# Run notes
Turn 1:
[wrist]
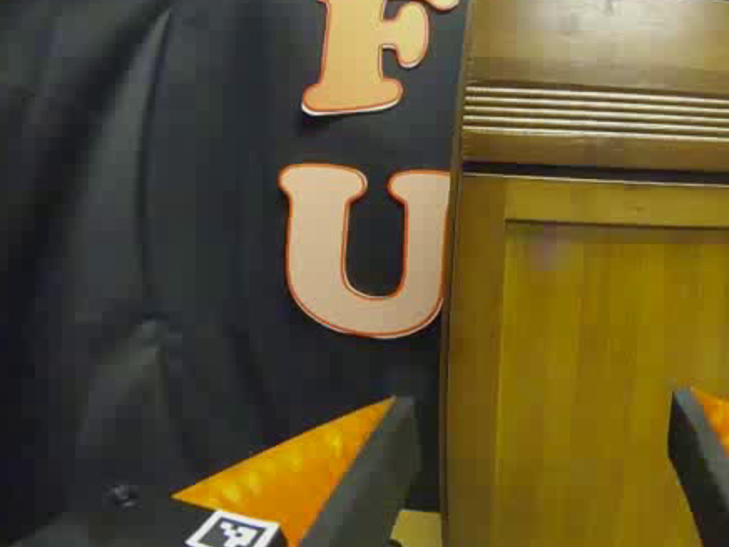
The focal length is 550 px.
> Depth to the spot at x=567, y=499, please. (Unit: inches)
About 13.6 in
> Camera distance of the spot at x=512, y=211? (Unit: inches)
About 13.2 in
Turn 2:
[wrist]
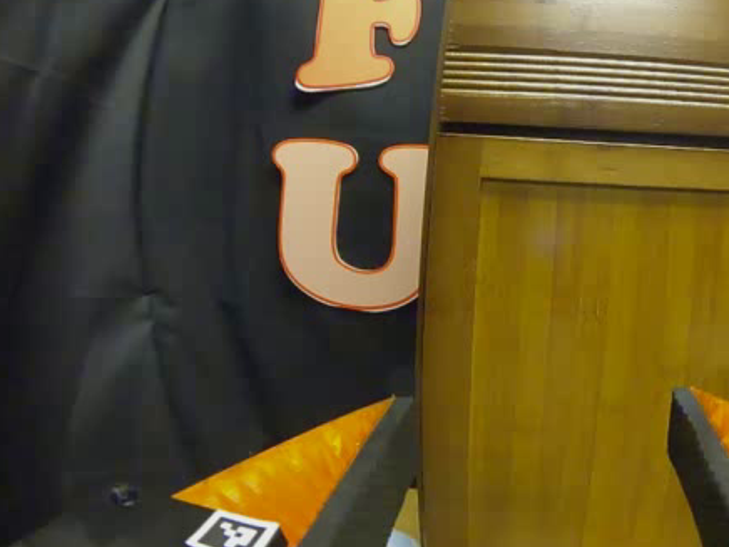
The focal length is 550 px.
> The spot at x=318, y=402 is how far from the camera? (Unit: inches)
About 40.8 in
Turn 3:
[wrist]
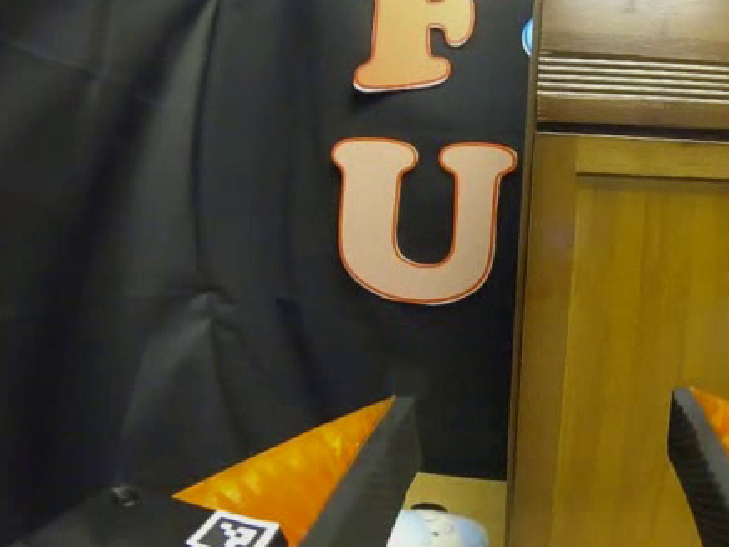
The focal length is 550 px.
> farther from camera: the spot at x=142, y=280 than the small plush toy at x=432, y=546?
Yes
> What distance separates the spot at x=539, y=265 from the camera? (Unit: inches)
About 14.9 in
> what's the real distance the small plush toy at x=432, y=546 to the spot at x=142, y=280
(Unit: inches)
About 25.1 in
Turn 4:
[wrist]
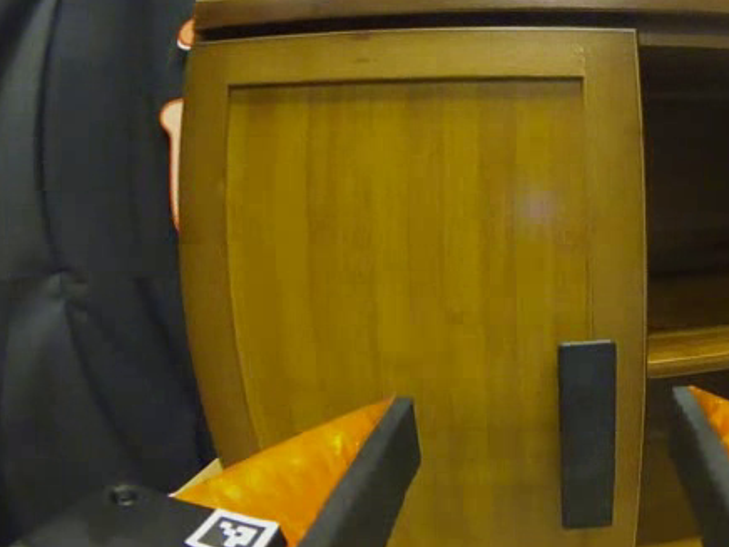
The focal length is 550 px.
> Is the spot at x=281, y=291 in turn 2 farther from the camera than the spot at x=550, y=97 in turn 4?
Yes
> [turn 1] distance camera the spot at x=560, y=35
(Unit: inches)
About 12.5 in
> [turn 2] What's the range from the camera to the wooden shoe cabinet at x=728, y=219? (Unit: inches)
About 12.1 in
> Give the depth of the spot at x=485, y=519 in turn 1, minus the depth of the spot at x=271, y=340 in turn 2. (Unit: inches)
-26.4 in
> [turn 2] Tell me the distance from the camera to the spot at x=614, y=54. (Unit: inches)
About 12.3 in
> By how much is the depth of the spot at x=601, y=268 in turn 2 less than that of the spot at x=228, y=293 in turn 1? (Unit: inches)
26.7 in
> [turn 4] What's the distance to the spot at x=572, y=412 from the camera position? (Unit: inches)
About 11.4 in
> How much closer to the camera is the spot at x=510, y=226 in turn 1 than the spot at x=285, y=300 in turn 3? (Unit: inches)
28.8 in
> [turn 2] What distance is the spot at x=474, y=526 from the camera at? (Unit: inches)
About 15.3 in
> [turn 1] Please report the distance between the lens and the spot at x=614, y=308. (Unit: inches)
About 12.8 in
